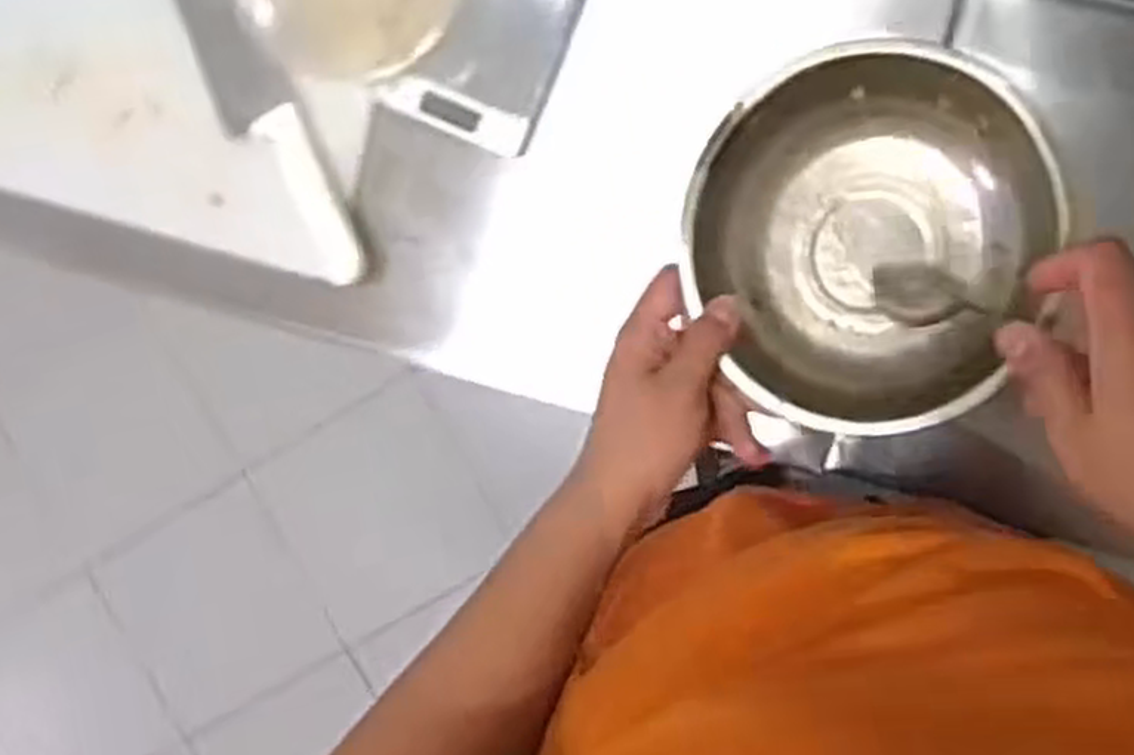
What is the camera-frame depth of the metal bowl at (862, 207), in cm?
62.2
